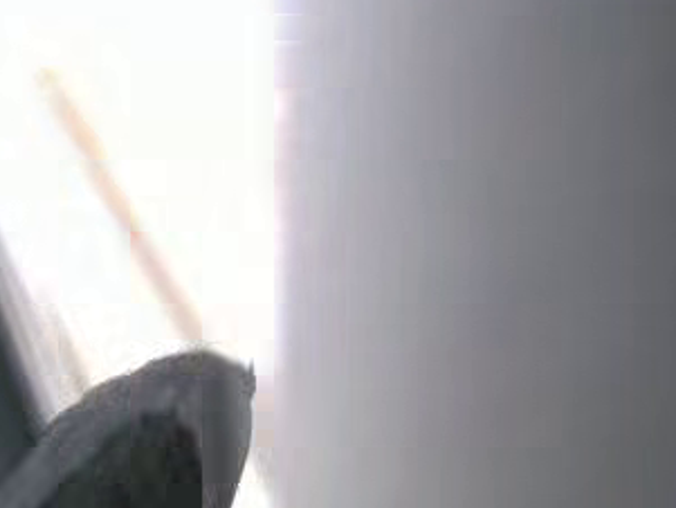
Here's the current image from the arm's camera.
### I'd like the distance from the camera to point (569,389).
7.6 centimetres

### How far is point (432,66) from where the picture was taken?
7.8 centimetres

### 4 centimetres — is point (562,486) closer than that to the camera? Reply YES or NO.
NO

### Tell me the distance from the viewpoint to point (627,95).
6.8 centimetres

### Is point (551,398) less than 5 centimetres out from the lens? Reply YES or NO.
NO

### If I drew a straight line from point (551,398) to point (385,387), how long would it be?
1.7 centimetres

